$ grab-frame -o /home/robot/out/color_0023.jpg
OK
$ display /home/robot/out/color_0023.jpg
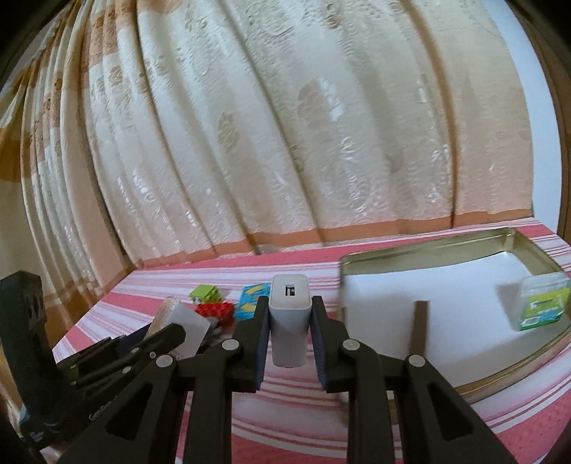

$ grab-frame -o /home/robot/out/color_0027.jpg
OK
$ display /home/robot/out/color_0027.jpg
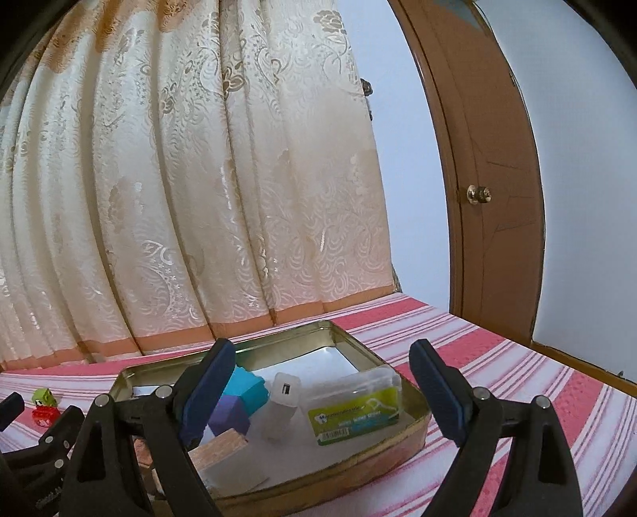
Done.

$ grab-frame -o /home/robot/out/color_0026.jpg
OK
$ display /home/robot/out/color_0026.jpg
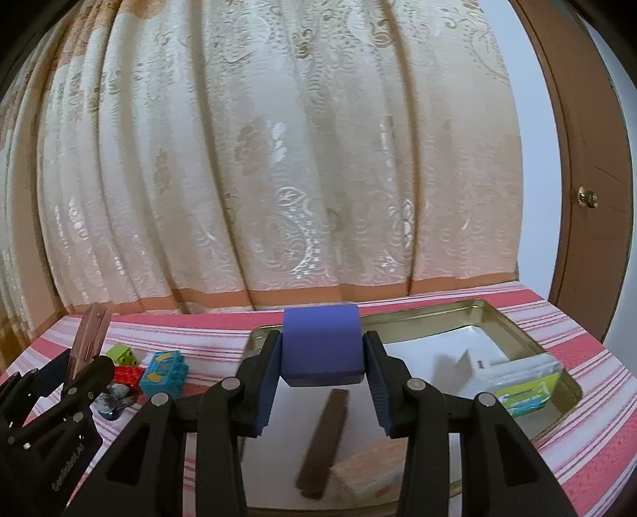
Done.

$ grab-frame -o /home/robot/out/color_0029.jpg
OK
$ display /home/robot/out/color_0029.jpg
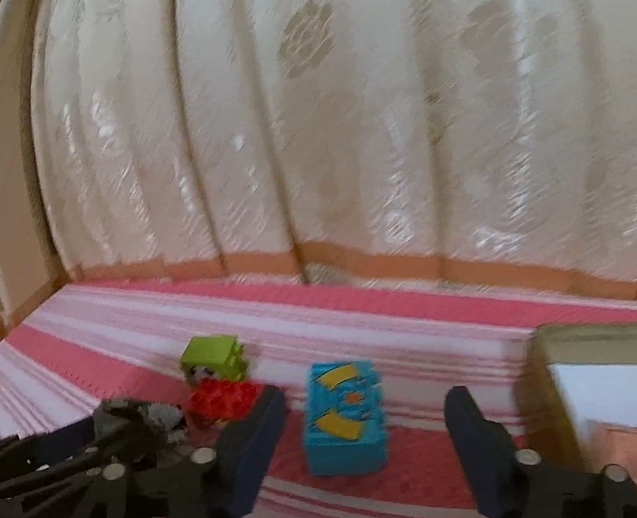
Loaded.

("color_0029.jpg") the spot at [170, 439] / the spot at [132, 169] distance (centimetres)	34
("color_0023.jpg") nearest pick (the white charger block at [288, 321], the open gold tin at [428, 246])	white charger block
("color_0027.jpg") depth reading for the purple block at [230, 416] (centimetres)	17
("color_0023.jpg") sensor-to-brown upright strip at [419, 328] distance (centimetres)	16
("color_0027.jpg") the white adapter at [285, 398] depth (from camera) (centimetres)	16
